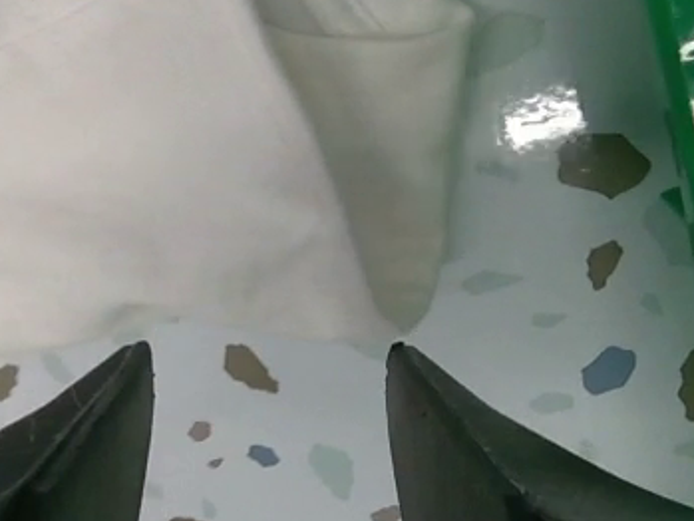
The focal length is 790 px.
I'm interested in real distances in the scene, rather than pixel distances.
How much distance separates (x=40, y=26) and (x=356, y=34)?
0.079m

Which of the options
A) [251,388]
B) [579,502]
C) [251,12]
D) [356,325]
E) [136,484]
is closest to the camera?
[579,502]

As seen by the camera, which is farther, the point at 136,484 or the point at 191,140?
the point at 191,140

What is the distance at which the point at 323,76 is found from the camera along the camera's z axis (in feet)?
0.623

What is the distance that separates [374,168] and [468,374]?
6.5cm

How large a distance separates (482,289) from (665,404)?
60 millimetres

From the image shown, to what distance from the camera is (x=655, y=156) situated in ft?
0.629

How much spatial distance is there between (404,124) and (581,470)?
119 millimetres

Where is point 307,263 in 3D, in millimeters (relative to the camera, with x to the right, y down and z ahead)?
(-11, 1, 207)

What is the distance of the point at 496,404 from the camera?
0.733 feet

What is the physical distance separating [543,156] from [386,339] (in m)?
0.064

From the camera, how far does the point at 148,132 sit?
0.199 m

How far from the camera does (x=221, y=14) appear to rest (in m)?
0.186

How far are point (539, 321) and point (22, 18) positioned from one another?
15.4cm

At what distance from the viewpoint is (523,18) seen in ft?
0.595

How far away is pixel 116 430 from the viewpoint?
0.111 meters

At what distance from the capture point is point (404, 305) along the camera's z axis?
21.3 centimetres

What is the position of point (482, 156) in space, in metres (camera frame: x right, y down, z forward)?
(0.033, -0.025, 0.195)

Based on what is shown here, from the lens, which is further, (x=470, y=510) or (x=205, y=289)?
(x=205, y=289)

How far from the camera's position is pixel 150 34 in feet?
0.618

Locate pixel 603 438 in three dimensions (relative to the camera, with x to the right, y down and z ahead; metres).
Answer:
(0.071, 0.050, 0.225)

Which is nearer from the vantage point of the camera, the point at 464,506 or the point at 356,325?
the point at 464,506

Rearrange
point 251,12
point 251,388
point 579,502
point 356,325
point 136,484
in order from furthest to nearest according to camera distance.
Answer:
point 251,388
point 356,325
point 251,12
point 136,484
point 579,502
